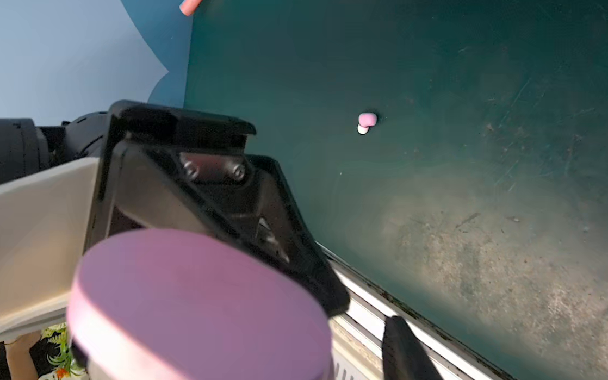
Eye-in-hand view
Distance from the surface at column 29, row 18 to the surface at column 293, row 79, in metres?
0.45 metres
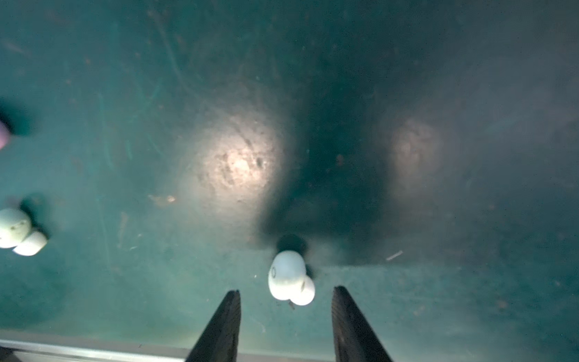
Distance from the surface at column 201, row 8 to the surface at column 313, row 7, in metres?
0.03 metres
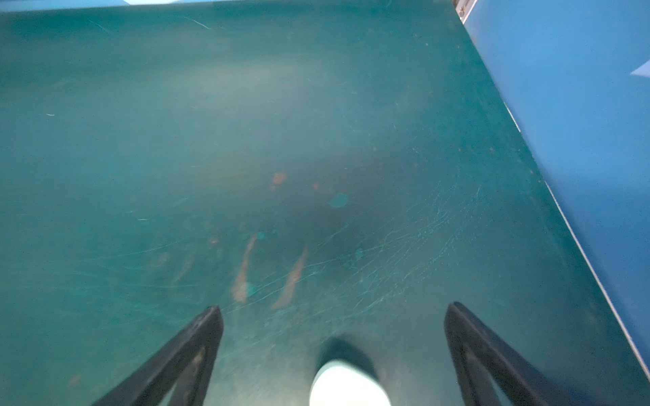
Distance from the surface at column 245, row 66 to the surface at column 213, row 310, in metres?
0.29 metres
